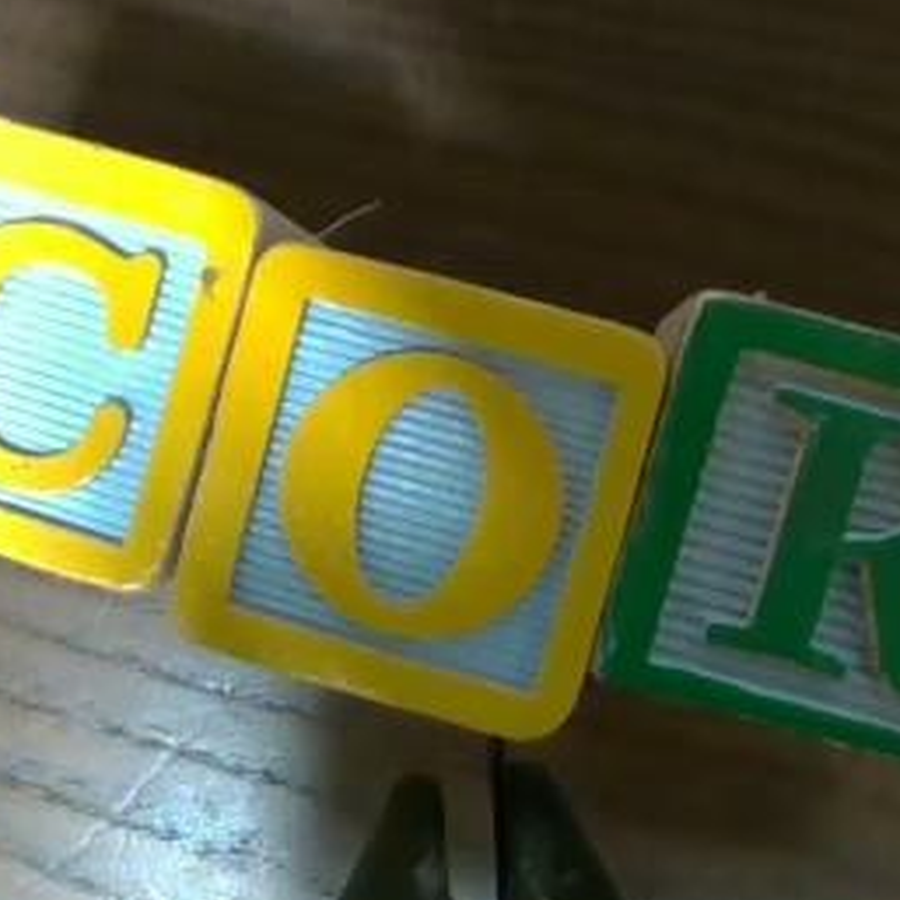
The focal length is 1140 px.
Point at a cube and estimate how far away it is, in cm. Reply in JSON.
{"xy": [432, 432], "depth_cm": 7.9}
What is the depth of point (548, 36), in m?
0.105
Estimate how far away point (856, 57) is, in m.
0.103
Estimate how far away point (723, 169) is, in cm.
10.5
